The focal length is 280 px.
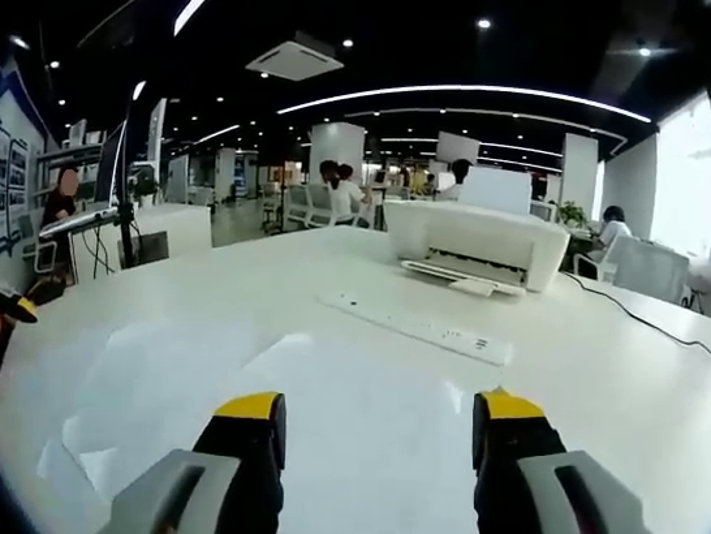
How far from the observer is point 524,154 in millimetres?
4532

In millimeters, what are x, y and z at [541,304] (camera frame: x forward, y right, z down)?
(437, 355, 71)

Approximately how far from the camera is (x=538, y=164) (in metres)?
4.443

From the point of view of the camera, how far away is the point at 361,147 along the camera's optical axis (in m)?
5.354

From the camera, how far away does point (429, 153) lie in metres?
4.713

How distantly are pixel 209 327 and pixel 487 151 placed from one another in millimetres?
5880

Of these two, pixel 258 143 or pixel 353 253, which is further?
pixel 258 143

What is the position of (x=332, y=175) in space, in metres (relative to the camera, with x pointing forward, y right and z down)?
(3.128, -0.282, -1.090)

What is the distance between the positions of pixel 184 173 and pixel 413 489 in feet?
13.302

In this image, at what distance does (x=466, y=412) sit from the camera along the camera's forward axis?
20.4 cm

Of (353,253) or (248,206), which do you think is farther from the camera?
(248,206)

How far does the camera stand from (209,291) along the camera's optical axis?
43.1 cm

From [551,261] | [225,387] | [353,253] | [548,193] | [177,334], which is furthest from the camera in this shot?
[548,193]

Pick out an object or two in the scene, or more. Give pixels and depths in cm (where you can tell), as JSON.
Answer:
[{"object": "white power strip", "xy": [414, 326], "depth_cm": 36.0}, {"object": "dark cable", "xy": [679, 340]}, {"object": "table", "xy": [638, 387]}, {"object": "printing papers", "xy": [182, 387], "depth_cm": 21.0}, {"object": "printer", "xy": [472, 245], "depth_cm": 57.6}]

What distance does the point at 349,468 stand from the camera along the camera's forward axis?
154mm

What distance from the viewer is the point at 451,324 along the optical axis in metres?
0.364

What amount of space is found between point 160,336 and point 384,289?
0.371m

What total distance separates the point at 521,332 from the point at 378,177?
11.192 feet
